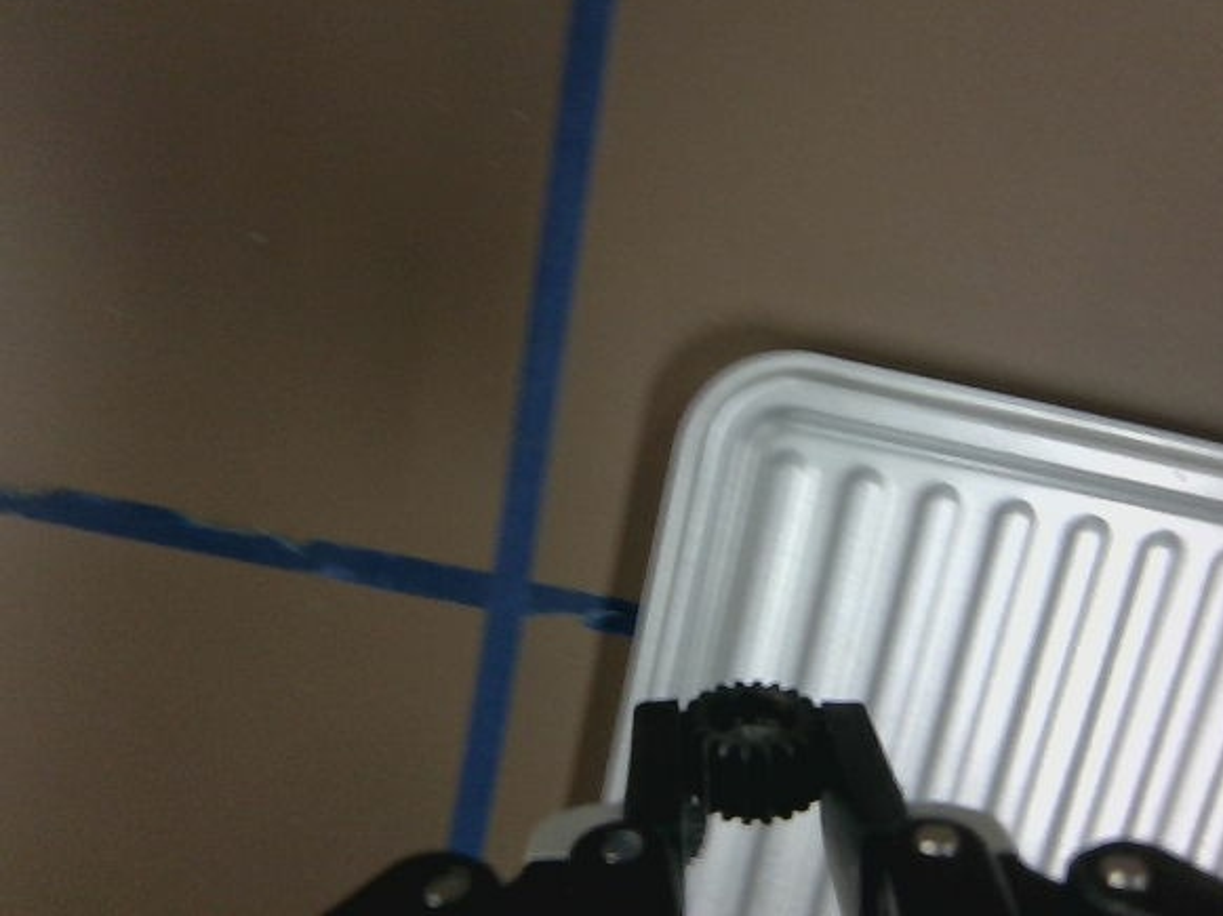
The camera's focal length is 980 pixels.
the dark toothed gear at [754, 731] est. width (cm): 1.9
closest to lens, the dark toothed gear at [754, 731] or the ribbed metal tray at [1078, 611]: dark toothed gear
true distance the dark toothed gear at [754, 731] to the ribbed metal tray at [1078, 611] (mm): 147
